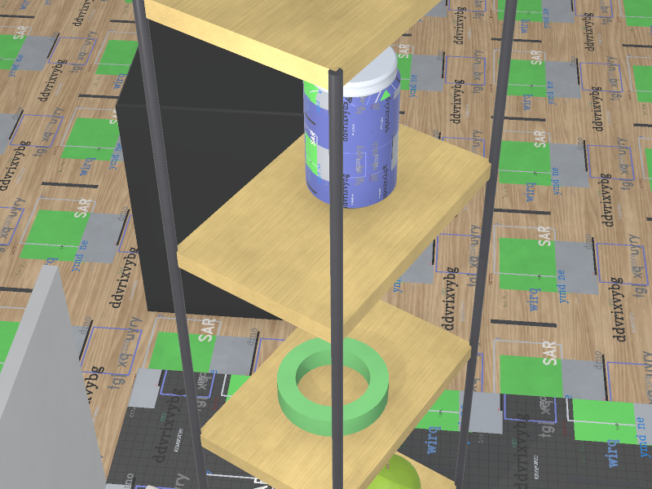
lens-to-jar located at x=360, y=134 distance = 101 cm
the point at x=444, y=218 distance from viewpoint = 107 cm
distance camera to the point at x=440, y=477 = 147 cm
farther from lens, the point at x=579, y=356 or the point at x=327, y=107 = the point at x=579, y=356
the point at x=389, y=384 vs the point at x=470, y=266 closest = the point at x=389, y=384
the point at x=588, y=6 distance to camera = 386 cm
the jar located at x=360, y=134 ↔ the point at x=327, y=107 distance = 4 cm
